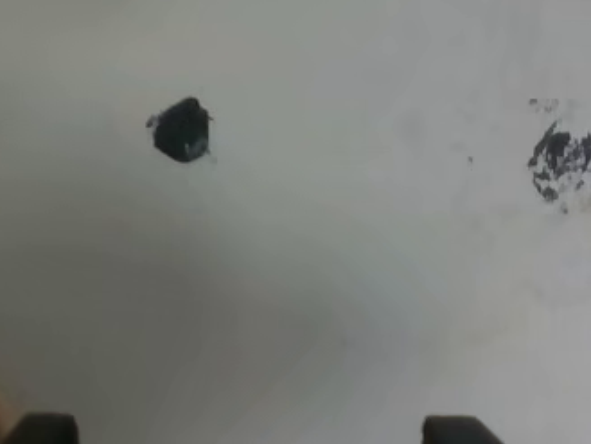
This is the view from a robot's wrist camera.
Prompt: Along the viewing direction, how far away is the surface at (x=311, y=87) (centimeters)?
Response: about 17.4 centimeters

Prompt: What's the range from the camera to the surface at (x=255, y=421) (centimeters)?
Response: about 18.2 centimeters

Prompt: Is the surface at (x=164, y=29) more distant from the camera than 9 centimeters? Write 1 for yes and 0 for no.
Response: 1

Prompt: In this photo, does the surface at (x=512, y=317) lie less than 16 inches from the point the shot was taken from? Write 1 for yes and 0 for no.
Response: 1

